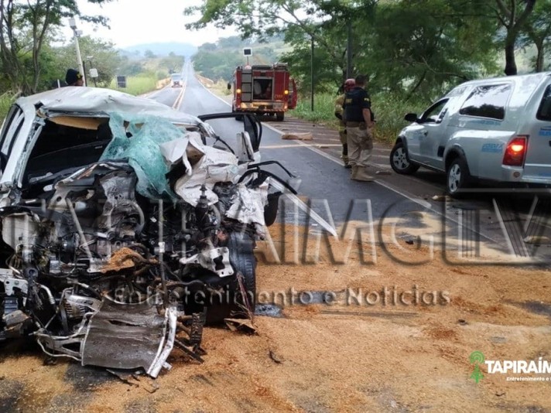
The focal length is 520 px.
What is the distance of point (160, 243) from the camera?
3846 mm

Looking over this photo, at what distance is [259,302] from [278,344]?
2.96 ft

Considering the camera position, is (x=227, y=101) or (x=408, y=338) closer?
(x=408, y=338)

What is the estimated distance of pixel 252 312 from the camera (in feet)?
13.6

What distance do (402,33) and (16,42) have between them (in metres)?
18.0

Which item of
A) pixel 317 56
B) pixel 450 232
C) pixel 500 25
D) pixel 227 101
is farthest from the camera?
pixel 227 101

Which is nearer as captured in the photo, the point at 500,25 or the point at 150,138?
the point at 150,138

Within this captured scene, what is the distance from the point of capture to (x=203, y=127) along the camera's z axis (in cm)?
546

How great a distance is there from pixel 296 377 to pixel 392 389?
1.95ft

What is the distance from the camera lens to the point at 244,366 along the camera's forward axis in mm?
3500

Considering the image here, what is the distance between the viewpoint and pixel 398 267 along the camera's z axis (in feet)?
18.2

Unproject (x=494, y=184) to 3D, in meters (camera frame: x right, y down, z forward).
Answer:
(3.05, -0.31, 7.53)

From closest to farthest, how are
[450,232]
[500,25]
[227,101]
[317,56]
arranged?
[450,232], [500,25], [317,56], [227,101]

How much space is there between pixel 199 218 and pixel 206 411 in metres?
1.55

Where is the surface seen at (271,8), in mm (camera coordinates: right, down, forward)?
(-238, -10412, 27631)

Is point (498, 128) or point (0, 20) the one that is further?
point (0, 20)

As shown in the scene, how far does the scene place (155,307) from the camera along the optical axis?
144 inches

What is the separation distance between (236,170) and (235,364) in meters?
1.65

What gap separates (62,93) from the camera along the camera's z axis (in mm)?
5000

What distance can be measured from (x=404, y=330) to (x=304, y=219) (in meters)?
3.42

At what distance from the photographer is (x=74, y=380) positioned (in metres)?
3.30

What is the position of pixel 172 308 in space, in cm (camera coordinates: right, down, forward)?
(-73, 72, 368)

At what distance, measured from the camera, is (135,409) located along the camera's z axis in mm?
2976
